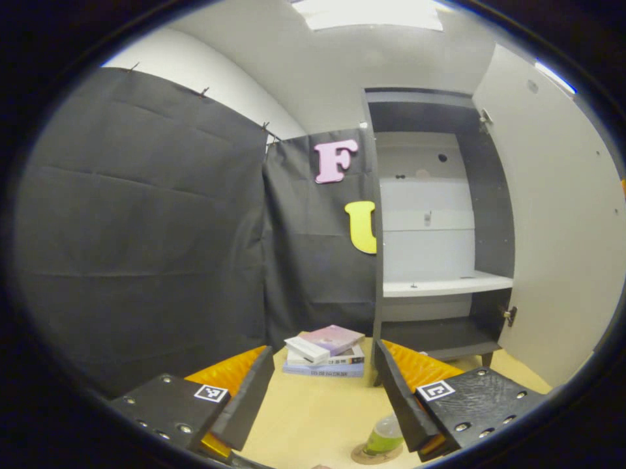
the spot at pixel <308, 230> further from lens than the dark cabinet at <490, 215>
yes

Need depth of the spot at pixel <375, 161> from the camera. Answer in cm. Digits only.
45.3

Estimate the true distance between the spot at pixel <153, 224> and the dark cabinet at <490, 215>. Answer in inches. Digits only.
48.1

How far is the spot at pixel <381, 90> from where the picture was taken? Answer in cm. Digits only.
48.1

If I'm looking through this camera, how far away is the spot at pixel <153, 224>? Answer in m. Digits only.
0.664

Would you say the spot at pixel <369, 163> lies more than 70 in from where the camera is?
no

